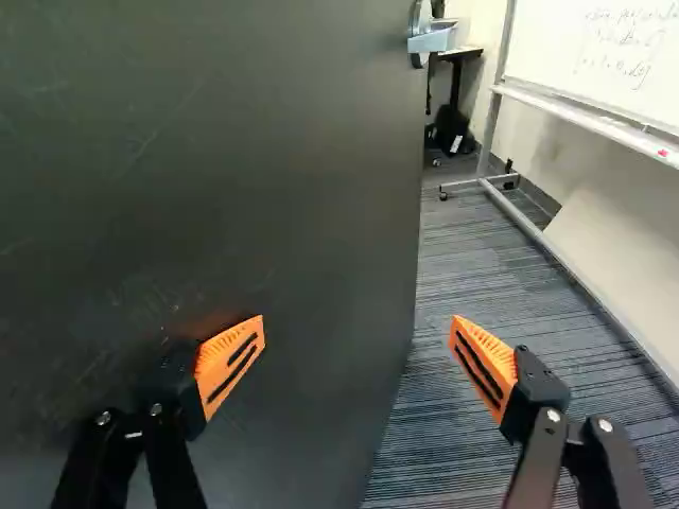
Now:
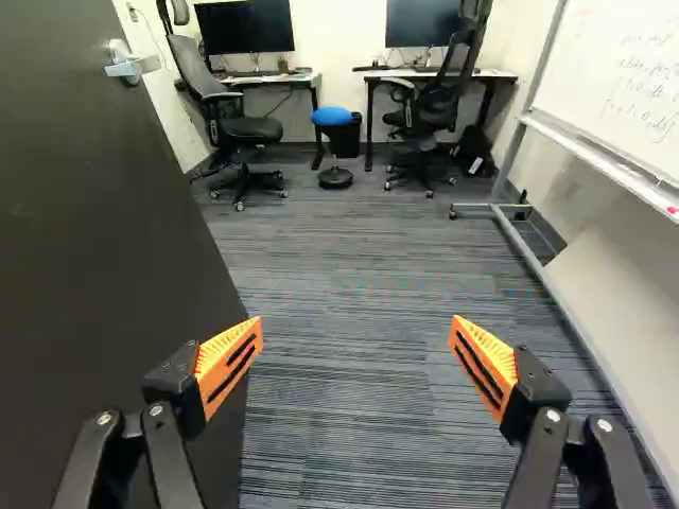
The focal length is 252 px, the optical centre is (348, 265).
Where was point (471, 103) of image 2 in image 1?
[441, 83]
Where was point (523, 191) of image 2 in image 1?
[508, 161]
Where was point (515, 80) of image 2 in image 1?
[480, 52]
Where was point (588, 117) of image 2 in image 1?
[562, 75]
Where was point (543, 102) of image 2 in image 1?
[514, 69]
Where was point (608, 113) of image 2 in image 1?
[582, 69]
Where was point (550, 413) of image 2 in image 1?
on the gripper
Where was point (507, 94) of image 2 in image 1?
[475, 68]
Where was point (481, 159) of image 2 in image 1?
[460, 137]
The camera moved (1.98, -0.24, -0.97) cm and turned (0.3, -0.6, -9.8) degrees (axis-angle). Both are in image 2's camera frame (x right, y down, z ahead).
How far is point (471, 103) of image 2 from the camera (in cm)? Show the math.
Same point in image 1: (441, 83)
Lens distortion: small
Without the rotation = (441, 83) rotated by (-0.3, 0.6, 9.8) degrees = (473, 103)
Shift in x = 473 - 471 = 2 px, too small to triangulate
Estimated depth ≈ 250.8 cm
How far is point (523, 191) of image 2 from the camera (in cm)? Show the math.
Same point in image 1: (508, 161)
Lens distortion: small
Without the rotation = (508, 161) rotated by (-0.3, 0.6, 9.8) degrees = (527, 191)
Shift in x = 527 - 523 = 4 px, too small to triangulate
Estimated depth ≈ 188.2 cm
